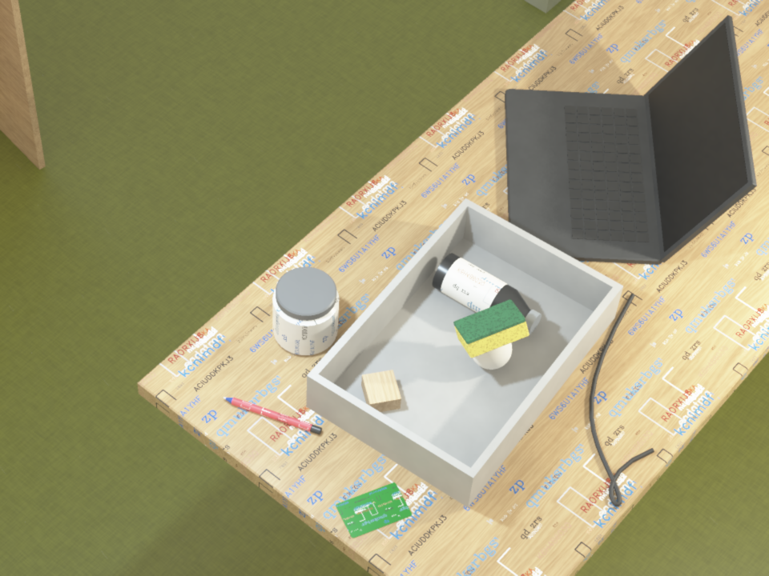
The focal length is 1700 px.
- the laptop at <632, 159> ↔ the bottle at <478, 288> distance: 0.4 meters
- the card at <373, 510> observed depth: 2.2 meters
- greater camera distance (pixel <30, 478>, the bottle at <478, 288>): Pixel <30, 478>
